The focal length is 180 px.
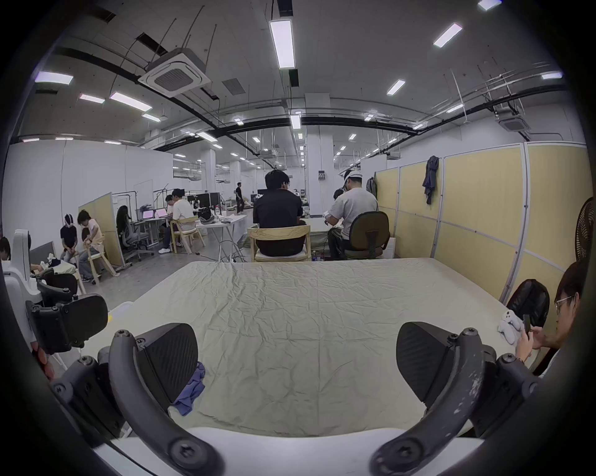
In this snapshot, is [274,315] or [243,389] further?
[274,315]

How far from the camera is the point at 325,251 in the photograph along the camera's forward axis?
228.3 cm

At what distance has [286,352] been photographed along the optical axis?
49.6 cm

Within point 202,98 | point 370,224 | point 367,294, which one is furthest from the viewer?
point 202,98

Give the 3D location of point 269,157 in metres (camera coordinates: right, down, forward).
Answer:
(-1.240, -3.532, 7.140)

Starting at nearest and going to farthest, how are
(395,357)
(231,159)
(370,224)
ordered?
(395,357) → (370,224) → (231,159)

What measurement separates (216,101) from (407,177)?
7.473m

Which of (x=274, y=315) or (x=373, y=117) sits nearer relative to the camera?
(x=274, y=315)

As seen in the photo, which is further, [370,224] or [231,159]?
[231,159]

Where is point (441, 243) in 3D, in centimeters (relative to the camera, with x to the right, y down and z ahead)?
(144.3, 5.4, 138.7)

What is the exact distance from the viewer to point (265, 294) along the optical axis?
0.847 meters

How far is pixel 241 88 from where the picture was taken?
15.263 feet

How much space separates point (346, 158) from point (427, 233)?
6.457m

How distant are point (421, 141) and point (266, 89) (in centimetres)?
677.1

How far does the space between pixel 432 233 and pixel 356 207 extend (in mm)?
915

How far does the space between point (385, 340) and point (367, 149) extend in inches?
327.68

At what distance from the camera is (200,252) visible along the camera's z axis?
310.3cm

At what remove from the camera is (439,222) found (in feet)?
4.680

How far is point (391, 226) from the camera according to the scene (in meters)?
2.571

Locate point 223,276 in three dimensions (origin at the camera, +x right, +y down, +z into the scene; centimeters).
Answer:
(-48.0, 24.4, 104.4)

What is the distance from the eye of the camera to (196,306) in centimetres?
71.9

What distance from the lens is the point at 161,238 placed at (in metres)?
3.942

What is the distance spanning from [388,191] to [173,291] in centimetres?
308.4
